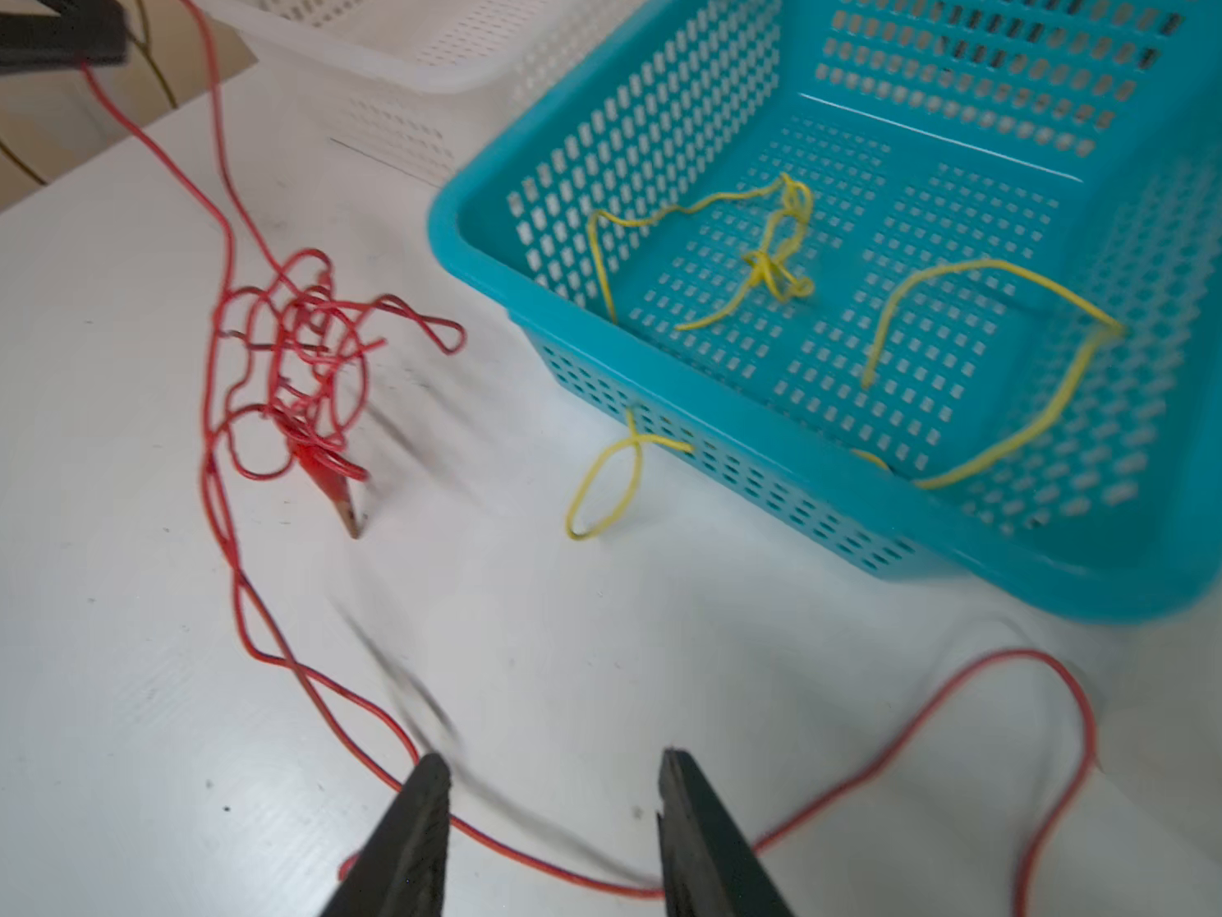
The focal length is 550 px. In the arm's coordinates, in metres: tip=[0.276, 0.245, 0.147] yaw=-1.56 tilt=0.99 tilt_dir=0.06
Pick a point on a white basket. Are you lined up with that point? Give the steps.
White basket: pixel (415, 66)
Spot straight below the gripper: (575, 796)
Error right in the image: about -0.066 m
Error up in the image: about 0.294 m
Image right, in the arm's axes = (cos(yaw), sin(yaw)) = (cos(-1.56), sin(-1.56)) = (0.011, -1.000)
Image up, in the arm's axes = (-sin(yaw), cos(yaw)) = (1.000, 0.011)
Move = error right * image right + error up * image up = -0.066 * (0.011, -1.000) + 0.294 * (1.000, 0.011) = (0.293, 0.069) m
New position = tip + move = (0.276, 0.245) + (0.293, 0.069) = (0.569, 0.314) m
Distance to move = sqrt(0.293^2 + 0.069^2) = 0.301 m
Lined up (within 0.02 m)? 0.301 >= 0.02, so no
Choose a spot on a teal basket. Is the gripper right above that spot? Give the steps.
Teal basket: pixel (1078, 135)
Spot straight below the gripper: (575, 796)
Error right in the image: about 0.297 m
Error up in the image: about 0.305 m
Image right, in the arm's axes = (cos(yaw), sin(yaw)) = (cos(-1.56), sin(-1.56)) = (0.011, -1.000)
Image up, in the arm's axes = (-sin(yaw), cos(yaw)) = (1.000, 0.011)
Move = error right * image right + error up * image up = 0.297 * (0.011, -1.000) + 0.305 * (1.000, 0.011) = (0.308, -0.294) m
New position = tip + move = (0.276, 0.245) + (0.308, -0.294) = (0.584, -0.049) m
Distance to move = sqrt(0.308^2 + (-0.294)^2) = 0.426 m
Lined up (within 0.02 m)? 0.426 >= 0.02, so no
